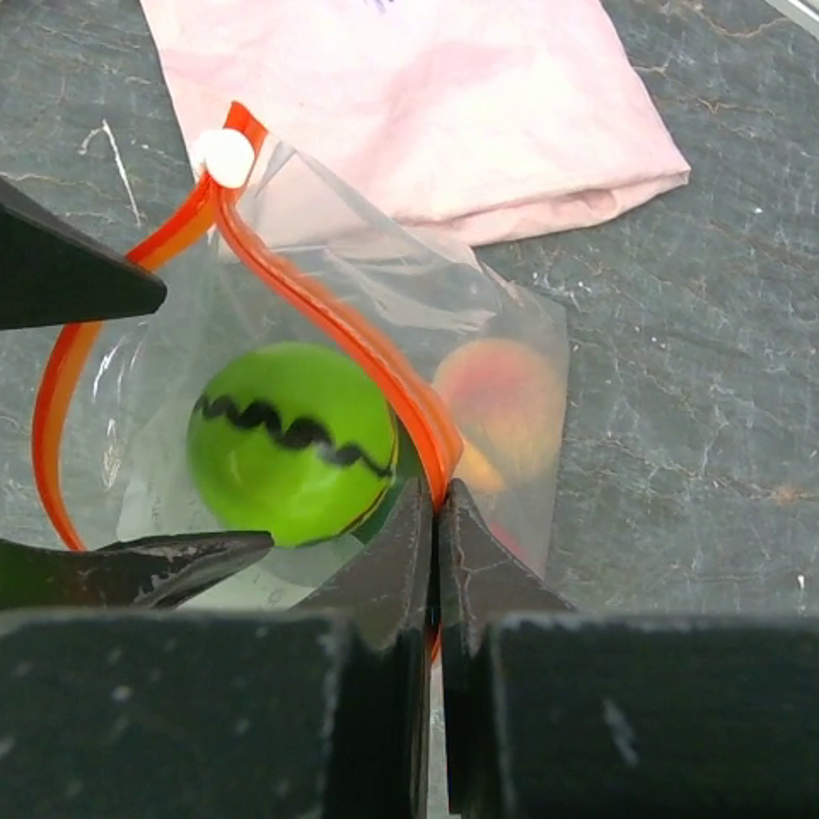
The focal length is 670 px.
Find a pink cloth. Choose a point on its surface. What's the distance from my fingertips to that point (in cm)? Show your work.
Where the fingertips would meet: at (436, 487), depth ≈ 14.9 cm
Pink cloth: at (485, 120), depth ≈ 40.5 cm
Forward = object depth − fingertip depth = 40.5 − 14.9 = 25.6 cm
Right of the fingertips ≈ 2.6 cm
Down from the fingertips ≈ -19.5 cm
Total distance = √(forward² + right² + down²) = √(25.6² + 2.6² + (-19.5)²) = 32.3 cm
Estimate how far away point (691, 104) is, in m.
0.473
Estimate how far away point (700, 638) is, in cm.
3.4
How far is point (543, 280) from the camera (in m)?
0.428
